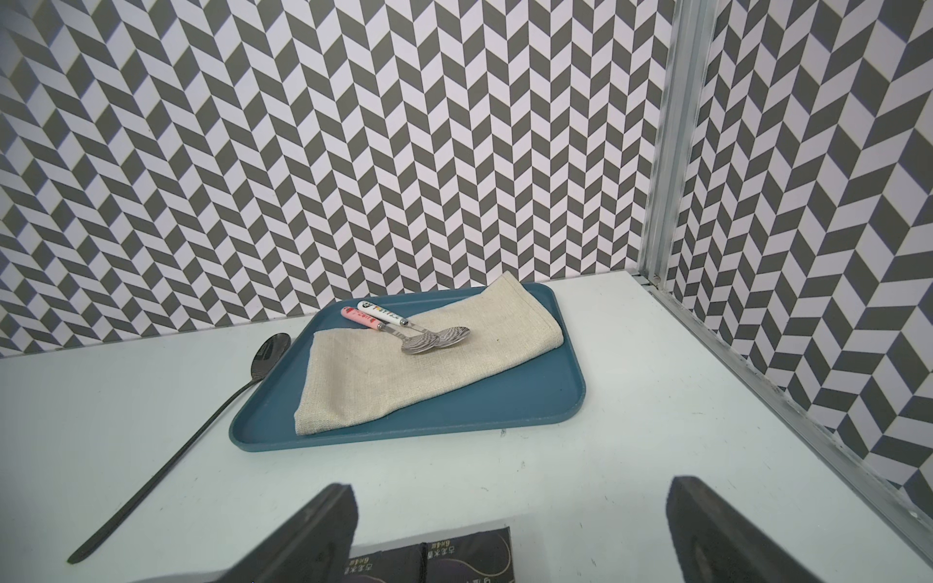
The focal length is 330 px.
The off-center distance of the black spoon from the gripper centerline is 23.2 cm to the left.
The straight-line distance between the gripper tips and the beige cloth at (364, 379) is 23.8 cm.
The gripper's remaining advance to be level with the black spoon is 23.9 cm.
